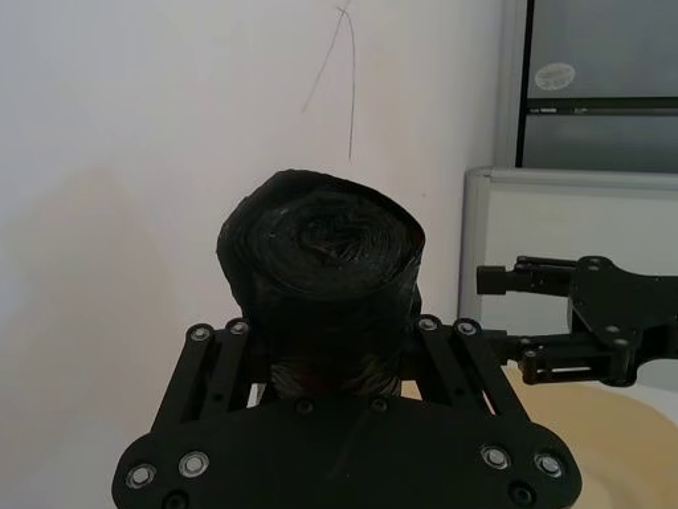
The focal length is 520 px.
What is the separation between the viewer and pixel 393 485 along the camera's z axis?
102 mm

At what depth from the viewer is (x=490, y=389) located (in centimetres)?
14.1

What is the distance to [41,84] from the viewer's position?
162mm

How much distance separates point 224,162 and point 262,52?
0.217 feet

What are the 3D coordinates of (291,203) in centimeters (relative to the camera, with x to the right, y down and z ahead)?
(-1.3, -1.4, 14.5)

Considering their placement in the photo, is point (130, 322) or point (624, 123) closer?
point (130, 322)

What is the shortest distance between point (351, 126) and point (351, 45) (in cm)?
5.8

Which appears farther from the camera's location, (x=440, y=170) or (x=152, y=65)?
(x=440, y=170)

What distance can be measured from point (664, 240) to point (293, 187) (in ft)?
2.50

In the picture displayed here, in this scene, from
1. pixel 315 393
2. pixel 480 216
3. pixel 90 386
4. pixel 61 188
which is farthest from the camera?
pixel 480 216

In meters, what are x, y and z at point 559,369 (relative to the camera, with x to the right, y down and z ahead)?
(0.104, 0.054, 0.253)

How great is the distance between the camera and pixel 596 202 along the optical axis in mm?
766

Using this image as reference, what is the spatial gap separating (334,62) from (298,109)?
0.06 meters

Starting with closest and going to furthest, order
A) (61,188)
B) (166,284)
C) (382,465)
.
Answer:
(382,465) < (61,188) < (166,284)

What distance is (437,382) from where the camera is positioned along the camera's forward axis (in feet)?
0.48

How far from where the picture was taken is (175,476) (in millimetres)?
108

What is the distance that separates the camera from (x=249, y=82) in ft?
0.87

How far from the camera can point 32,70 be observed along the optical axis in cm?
15.8

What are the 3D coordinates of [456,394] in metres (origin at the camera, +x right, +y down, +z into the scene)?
(0.031, 0.037, 0.141)

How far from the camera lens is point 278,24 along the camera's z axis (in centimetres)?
28.1

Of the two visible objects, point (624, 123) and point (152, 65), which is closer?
point (152, 65)

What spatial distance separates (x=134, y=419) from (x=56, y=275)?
0.262ft

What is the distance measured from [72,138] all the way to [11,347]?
7.3cm
